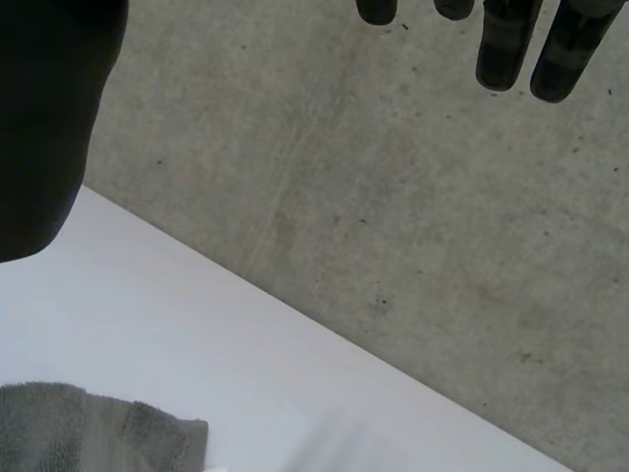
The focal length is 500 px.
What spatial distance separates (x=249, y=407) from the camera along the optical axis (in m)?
0.51

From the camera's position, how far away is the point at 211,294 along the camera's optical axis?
684mm

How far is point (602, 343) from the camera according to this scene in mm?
601

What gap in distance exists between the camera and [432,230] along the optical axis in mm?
664

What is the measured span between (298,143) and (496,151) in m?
0.28

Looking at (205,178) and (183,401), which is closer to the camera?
(183,401)

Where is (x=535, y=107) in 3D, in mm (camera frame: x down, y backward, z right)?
(-160, -597, 275)

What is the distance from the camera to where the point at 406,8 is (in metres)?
0.64

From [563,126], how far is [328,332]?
419 millimetres

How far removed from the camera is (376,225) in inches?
27.24

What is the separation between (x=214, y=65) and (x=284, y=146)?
0.550 feet

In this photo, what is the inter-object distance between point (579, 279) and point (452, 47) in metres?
0.34

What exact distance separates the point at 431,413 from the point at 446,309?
0.453 feet

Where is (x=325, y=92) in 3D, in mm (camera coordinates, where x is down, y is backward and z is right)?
(-202, -696, 17)

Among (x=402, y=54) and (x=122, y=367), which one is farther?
(x=402, y=54)

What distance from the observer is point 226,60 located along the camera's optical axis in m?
0.75

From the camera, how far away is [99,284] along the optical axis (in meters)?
0.59

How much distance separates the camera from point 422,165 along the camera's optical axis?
0.66m

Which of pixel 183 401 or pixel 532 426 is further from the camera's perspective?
pixel 532 426

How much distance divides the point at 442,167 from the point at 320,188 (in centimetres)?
17.6

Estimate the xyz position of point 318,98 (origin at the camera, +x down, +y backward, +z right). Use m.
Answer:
(-0.195, -0.701, 0.006)
